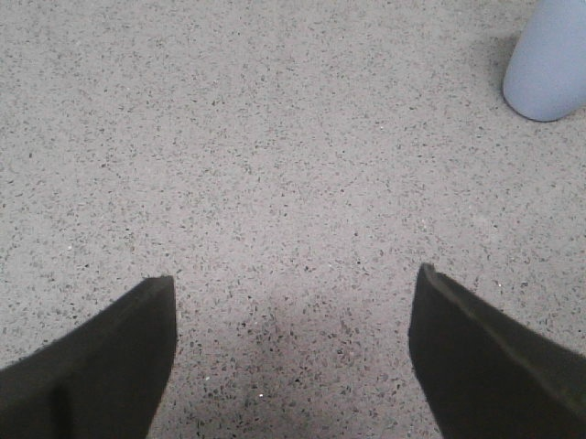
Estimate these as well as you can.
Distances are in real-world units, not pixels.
The spot at column 183, row 311 and the spot at column 385, row 176: distance? 16.1 cm.
How far is the spot at column 461, row 290 from me, looking through this camera? 9.9 cm.
Is the spot at column 474, row 415 at a shallower depth than the spot at column 385, row 176? Yes or no? Yes.
For the spot at column 183, row 311 and the spot at column 10, row 129, which is farther from the camera? The spot at column 10, row 129.
From the camera, how far is the spot at column 43, row 134? 31.0 cm.
